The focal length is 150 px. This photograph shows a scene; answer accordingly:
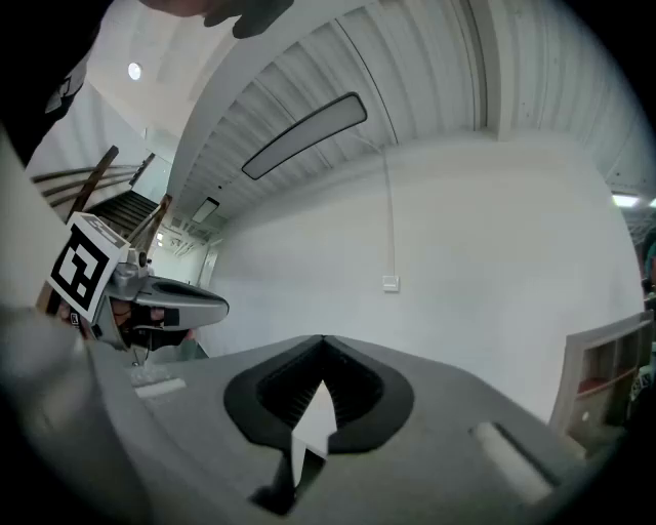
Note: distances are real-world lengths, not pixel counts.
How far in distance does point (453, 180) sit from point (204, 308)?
126.9cm

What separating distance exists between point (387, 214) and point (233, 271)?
6.583ft

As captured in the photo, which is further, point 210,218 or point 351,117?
point 210,218

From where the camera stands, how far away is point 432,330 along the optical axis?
63.7cm

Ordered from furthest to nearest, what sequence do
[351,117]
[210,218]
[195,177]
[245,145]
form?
[210,218], [195,177], [245,145], [351,117]

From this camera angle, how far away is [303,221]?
1.42 m

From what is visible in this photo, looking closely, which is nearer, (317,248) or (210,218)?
(317,248)

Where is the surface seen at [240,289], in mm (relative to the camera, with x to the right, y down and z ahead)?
(-1027, 365, 1691)

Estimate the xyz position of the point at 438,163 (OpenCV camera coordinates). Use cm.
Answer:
(79.3, -68.0, 85.8)

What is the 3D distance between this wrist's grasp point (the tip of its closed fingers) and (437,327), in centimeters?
80.8

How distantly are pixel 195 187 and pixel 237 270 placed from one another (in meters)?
1.51

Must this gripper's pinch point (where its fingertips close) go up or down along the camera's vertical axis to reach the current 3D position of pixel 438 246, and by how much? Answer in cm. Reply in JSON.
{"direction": "up", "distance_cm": 12.1}

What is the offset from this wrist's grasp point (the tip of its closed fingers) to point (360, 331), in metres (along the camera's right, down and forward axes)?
(0.202, 0.367, 0.731)

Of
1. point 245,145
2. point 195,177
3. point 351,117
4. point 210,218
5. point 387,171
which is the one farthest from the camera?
point 210,218

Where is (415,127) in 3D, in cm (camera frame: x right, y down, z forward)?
(72.3, -106.8, 92.8)

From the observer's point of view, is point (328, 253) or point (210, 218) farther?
point (210, 218)

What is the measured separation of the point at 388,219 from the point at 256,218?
1776 millimetres

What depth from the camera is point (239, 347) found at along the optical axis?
1399mm

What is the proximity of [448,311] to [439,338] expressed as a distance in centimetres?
14.2

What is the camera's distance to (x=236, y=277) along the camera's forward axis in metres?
1.84

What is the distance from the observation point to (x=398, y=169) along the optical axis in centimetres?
102.9

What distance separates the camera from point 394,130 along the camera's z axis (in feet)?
3.30

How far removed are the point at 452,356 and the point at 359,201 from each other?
113.8cm

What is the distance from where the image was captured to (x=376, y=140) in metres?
1.14

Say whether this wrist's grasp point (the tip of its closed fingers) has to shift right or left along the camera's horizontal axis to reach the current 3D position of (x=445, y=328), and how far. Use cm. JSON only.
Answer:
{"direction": "right", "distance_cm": 58.2}

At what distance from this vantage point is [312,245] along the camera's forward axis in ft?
4.14

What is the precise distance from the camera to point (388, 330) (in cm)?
75.5
